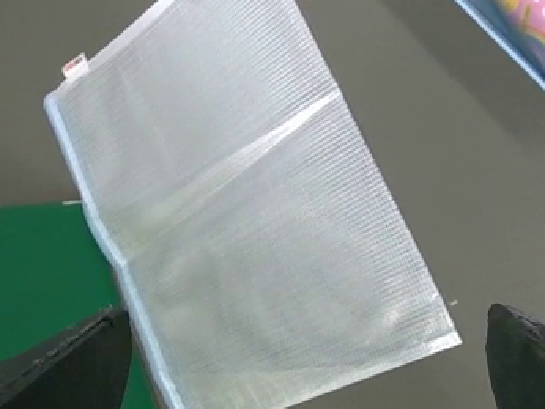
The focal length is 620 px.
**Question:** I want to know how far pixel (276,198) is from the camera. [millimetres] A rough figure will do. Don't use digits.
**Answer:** four hundred forty-five millimetres

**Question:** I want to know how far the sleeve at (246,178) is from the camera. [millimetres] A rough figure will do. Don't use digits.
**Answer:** four hundred fifty-seven millimetres

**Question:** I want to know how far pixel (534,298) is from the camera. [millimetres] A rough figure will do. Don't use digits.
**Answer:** three hundred fifty-eight millimetres

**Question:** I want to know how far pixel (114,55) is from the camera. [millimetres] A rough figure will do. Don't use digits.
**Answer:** five hundred seventeen millimetres

